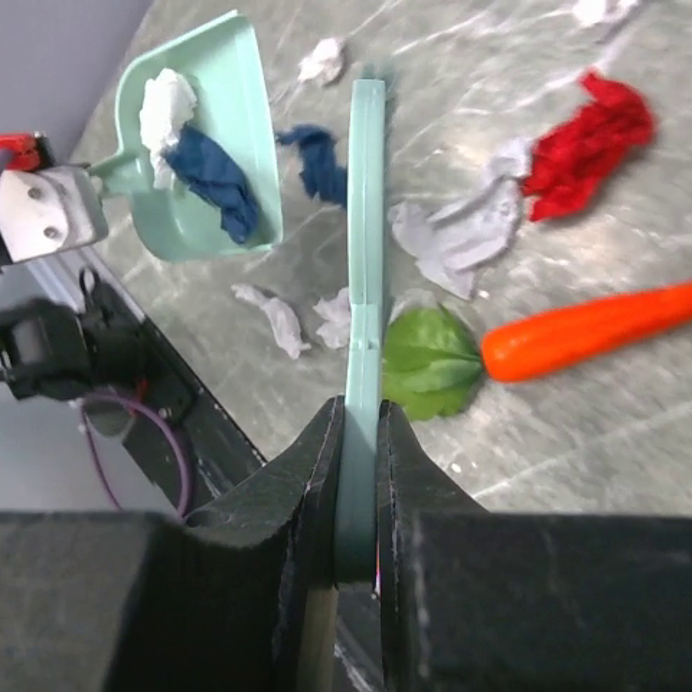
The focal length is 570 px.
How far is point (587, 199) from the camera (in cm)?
40.2
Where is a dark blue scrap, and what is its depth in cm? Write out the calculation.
Pixel: (202, 165)
Edges: (201, 196), (237, 165)
Apparent size = sqrt((237 - 201)^2 + (196 - 165)^2) = 48 px
Physical size: about 3.0 cm
Depth = focal length * physical size / apparent size = 570 * 3.0 / 48 = 35.6 cm
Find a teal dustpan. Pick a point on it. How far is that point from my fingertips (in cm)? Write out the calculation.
Where the fingertips would meet: pixel (363, 413), depth: about 14.9 cm
Teal dustpan: pixel (218, 58), depth: about 36.0 cm
Ahead = object depth - fingertip depth = 36.0 - 14.9 = 21.1 cm
Right of the fingertips: about -10.1 cm
Down from the fingertips: about -20.1 cm
Straight-line distance = sqrt(ahead^2 + right^2 + down^2) = sqrt(21.1^2 + (-10.1)^2 + (-20.1)^2) = 30.8 cm
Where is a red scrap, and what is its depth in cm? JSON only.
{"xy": [577, 157], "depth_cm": 39.8}
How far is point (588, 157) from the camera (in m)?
0.398
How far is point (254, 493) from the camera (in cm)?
8.4
